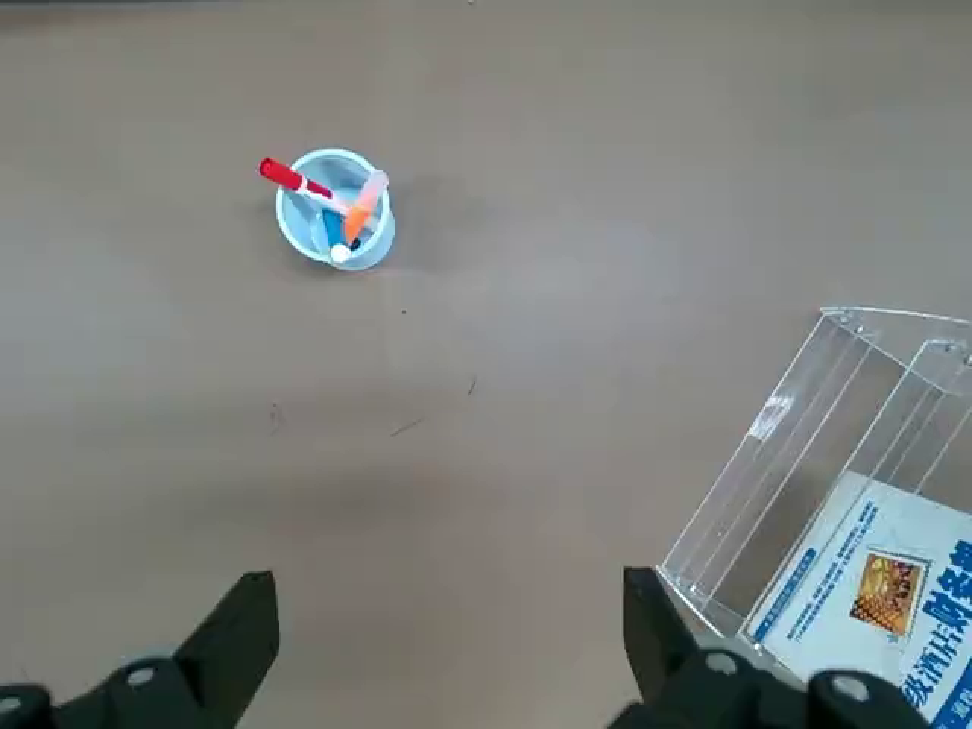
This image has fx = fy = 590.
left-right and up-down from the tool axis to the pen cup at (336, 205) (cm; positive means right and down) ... (-12, -15)
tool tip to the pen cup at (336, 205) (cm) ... 40
